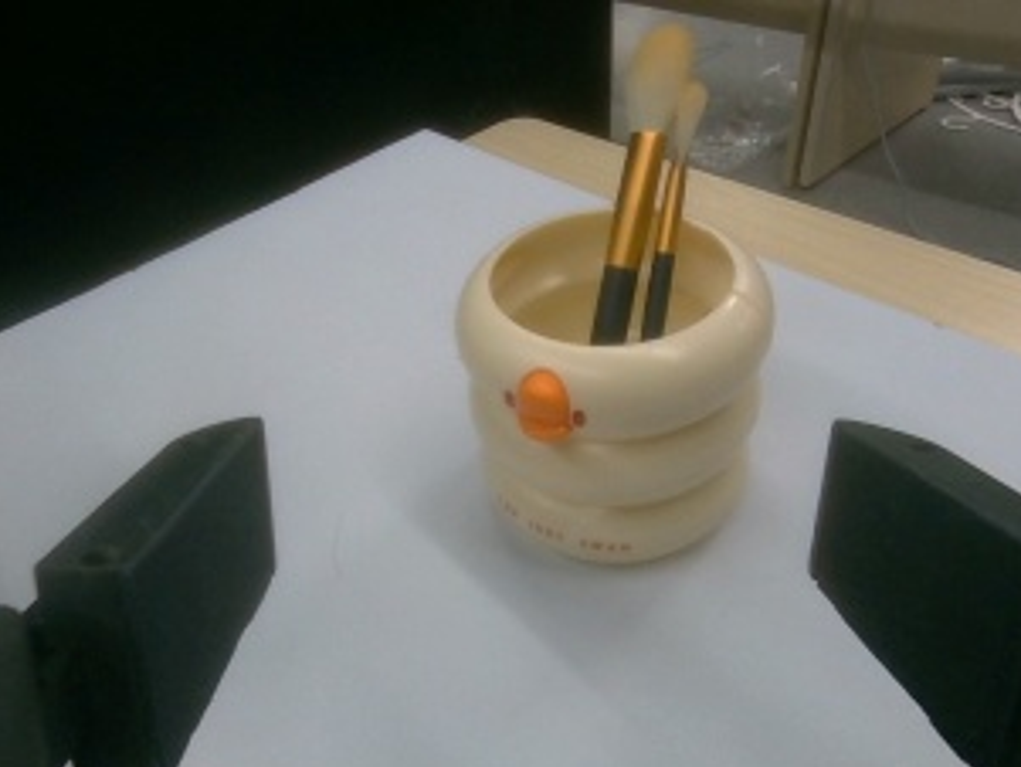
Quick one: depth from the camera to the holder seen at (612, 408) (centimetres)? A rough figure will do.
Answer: 21 centimetres from the camera.
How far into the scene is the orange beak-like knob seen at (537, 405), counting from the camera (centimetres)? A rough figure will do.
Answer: Approximately 21 centimetres.
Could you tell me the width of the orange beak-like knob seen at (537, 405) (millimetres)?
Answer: I'd estimate 17 millimetres.
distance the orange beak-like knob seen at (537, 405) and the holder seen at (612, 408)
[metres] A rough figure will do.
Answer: I'd say 0.02 metres.
